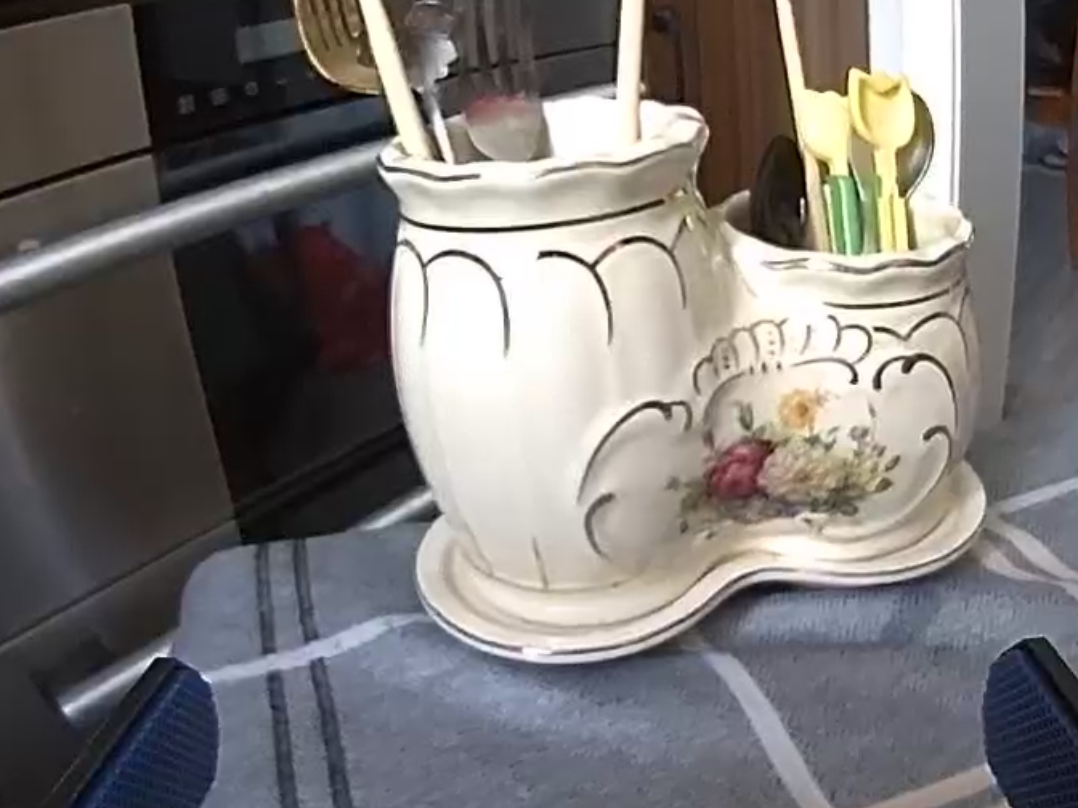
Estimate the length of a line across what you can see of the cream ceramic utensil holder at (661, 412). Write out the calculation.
Physical span: about 15.9 cm
Edge pixels: (399, 393), (976, 349)
Span in pixels = sqrt((976 - 399)^2 + (393 - 349)^2) = 579 px
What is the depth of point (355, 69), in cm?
25.5
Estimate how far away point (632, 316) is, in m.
0.232
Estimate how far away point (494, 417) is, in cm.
23.8
